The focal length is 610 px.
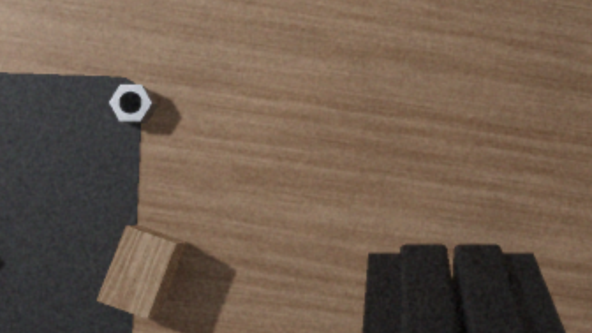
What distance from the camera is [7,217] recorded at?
358 mm

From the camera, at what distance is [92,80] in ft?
1.180

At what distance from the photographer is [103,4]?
0.363 meters

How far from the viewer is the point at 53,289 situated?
0.352 metres

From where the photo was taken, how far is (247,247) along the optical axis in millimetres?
342

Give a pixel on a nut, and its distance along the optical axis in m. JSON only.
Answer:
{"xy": [122, 99], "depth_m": 0.350}

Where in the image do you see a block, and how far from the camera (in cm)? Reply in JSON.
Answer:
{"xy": [141, 272], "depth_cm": 32.6}

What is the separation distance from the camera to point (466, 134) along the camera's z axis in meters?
0.333
